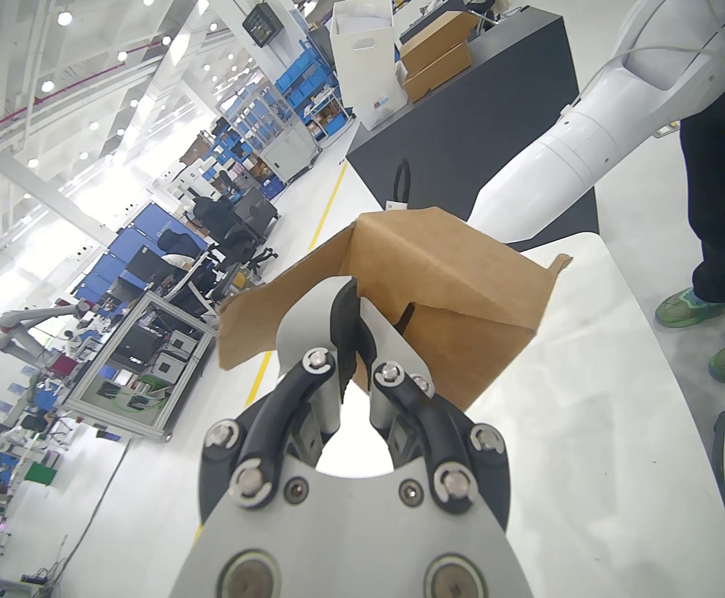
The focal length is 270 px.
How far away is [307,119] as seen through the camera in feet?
19.233

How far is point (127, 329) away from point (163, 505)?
157.2 cm

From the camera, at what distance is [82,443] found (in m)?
4.160

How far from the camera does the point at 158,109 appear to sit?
5.667 metres

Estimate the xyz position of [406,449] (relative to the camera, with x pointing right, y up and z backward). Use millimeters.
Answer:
(16, -44, -80)

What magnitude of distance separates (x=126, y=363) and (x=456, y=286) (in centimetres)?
365.5

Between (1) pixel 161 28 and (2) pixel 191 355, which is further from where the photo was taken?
(1) pixel 161 28

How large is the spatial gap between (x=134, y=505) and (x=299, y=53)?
287.83 inches

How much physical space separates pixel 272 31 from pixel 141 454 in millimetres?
6979

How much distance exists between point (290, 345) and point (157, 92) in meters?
8.056

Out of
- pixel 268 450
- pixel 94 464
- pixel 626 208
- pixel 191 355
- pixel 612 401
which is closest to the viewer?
pixel 268 450

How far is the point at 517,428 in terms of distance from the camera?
39.0cm

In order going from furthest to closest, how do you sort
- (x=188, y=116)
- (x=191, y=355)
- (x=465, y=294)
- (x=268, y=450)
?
1. (x=188, y=116)
2. (x=191, y=355)
3. (x=465, y=294)
4. (x=268, y=450)

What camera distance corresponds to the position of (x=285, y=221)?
4325 millimetres

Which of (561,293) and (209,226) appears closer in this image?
(561,293)

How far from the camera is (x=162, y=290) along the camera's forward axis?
286.2 cm

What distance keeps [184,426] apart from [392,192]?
2.711 metres

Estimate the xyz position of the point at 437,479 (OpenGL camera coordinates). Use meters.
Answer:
(0.019, -0.041, -0.060)

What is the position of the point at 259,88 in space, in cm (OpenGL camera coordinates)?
(-172.7, 394.0, -479.1)

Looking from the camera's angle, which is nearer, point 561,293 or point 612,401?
point 612,401

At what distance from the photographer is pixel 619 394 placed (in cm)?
33.4

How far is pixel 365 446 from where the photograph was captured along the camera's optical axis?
1.727 ft

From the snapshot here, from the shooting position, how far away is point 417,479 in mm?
63
